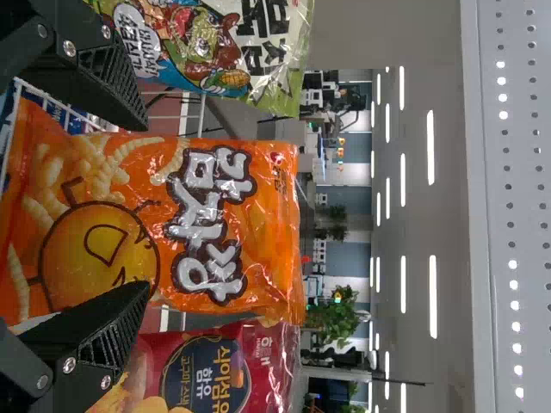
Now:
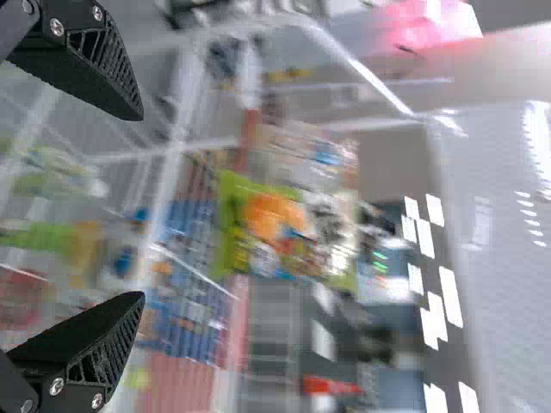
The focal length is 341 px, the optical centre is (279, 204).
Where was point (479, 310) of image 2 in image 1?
[489, 148]
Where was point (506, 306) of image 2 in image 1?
[533, 143]
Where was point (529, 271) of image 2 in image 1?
out of view
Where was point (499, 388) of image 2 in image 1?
[498, 261]
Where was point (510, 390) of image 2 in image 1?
[514, 263]
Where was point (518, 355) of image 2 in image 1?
[536, 216]
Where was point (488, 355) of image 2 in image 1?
[491, 216]
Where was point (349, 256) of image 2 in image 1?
[292, 64]
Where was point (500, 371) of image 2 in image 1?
[505, 237]
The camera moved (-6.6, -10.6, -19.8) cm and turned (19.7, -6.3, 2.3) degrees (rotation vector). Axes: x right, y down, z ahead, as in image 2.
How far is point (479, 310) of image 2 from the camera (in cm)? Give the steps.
Match in image 1: (489, 148)
Lens distortion: small
Corrected for the turn = (489, 148) rotated by (-19.7, 6.3, -2.3) degrees = (544, 257)
Shift in x = 544 − 479 = 65 px
Pixels from centre = 544 − 279 = 265 px
Depth = (focal length × move right − pixels from centre × move ahead) / shift = (341 × (-6.6) − 265 × (-19.8)) / 65 = (-2250.6 − (-5247)) / 65 = 2996.4 / 65 = 46.1 cm
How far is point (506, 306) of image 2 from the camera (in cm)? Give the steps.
Match in image 1: (533, 143)
Lens distortion: small
Corrected for the turn = (533, 143) rotated by (-19.7, 6.3, -2.3) degrees = (594, 249)
Shift in x = 594 − 506 = 88 px
Pixels from centre = 594 − 279 = 315 px
Depth = (focal length × move right − pixels from centre × move ahead) / shift = (341 × (-6.6) − 315 × (-19.8)) / 88 = (-2250.6 − (-6237)) / 88 = 3986.4 / 88 = 45.3 cm
